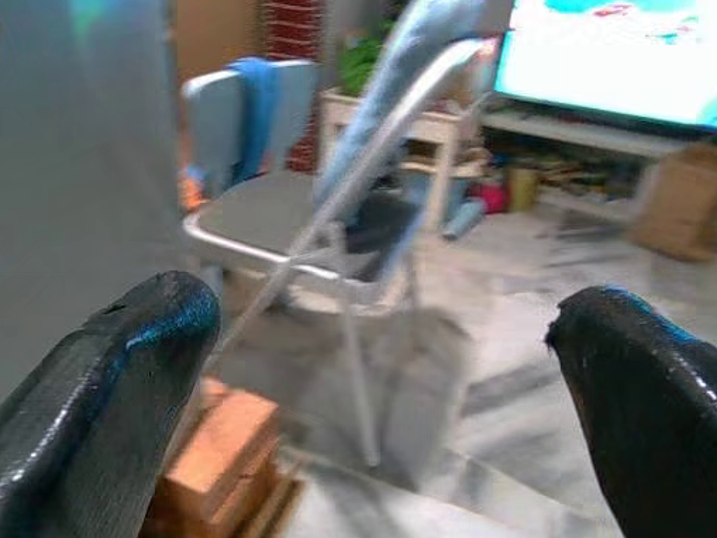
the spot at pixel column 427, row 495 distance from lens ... 106.5 centimeters
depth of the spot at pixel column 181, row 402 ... 9.2 centimeters
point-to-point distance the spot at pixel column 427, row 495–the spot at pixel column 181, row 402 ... 106.5 centimeters
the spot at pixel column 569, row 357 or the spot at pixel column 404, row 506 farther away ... The spot at pixel column 404, row 506
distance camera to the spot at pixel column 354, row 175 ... 84.3 centimeters
